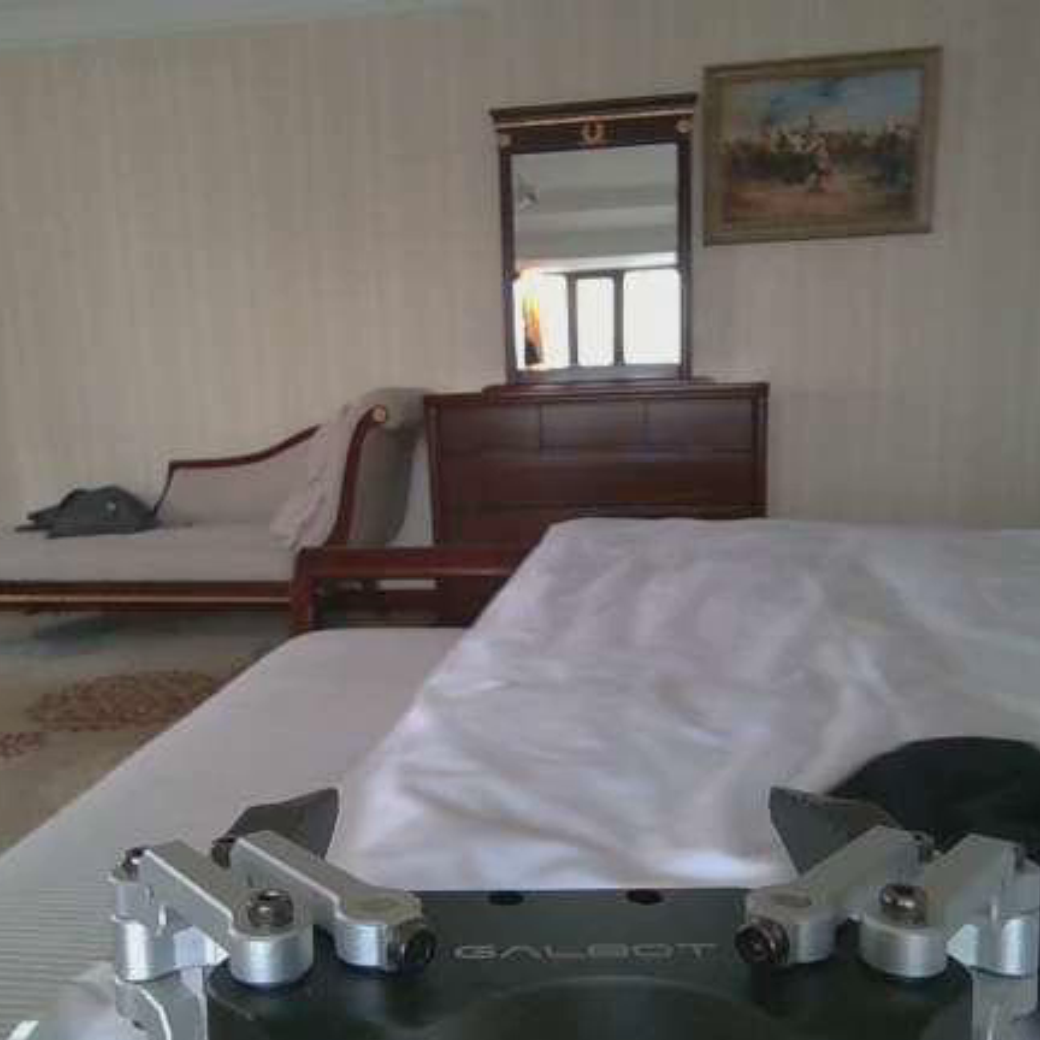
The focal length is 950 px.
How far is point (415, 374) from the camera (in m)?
3.65
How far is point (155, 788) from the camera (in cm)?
111.4
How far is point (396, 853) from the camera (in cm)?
53.2
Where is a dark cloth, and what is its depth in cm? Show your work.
Pixel: (92, 511)
Edges: (26, 516), (149, 508)
Apparent size = √((149 − 26)² + (516 − 508)²) = 123 px
Physical size ≈ 49.9 cm
Depth = focal length × physical size ÷ apparent size = 950 × 49.9 ÷ 123 = 385.4 cm
